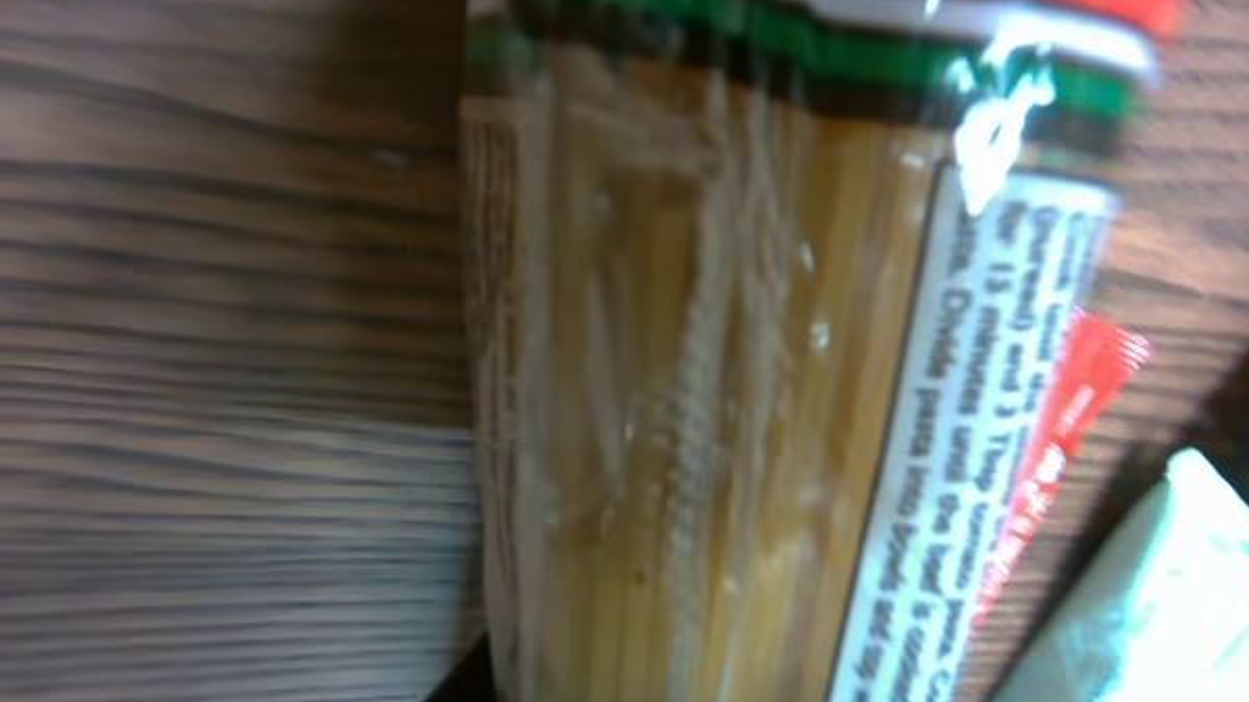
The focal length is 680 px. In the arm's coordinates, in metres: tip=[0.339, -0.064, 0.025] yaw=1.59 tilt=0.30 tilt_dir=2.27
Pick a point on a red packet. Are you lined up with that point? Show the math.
Red packet: at (1108, 353)
Spot straight below the gripper: (621, 497)
Offset right in the picture ≈ 0.105 m
Offset up in the picture ≈ 0.024 m
Picture right, in the arm's axes = (cos(yaw), sin(yaw)) = (cos(1.59), sin(1.59)) = (-0.019, 1.000)
Picture up, in the arm's axes = (-sin(yaw), cos(yaw)) = (-1.000, -0.019)
Move = offset right · picture right + offset up · picture up = 0.105 · (-0.019, 1.000) + 0.024 · (-1.000, -0.019) = (-0.026, 0.105) m
Goal = tip + move = (0.339, -0.064) + (-0.026, 0.105) = (0.313, 0.041) m
Length of the move = √((-0.026)² + 0.105²) = 0.108 m
Lined up (within 0.02 m)? 0.108 ≥ 0.02, so no
